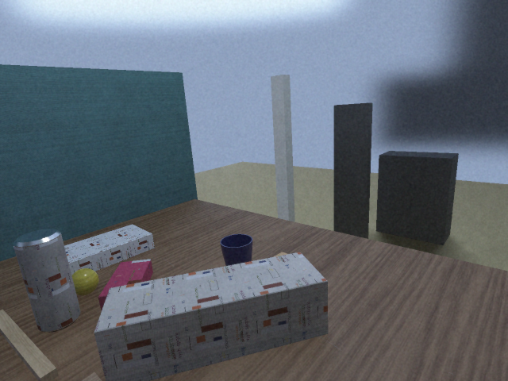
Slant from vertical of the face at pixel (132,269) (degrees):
90
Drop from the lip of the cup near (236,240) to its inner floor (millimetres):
49
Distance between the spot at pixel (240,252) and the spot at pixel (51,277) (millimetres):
264
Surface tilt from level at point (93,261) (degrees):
90
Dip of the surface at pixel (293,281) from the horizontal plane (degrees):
0
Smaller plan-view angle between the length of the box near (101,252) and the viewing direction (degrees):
45
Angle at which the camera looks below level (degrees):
15
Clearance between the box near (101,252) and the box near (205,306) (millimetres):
219
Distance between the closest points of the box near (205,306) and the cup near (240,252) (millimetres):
86
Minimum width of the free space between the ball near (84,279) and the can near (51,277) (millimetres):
21
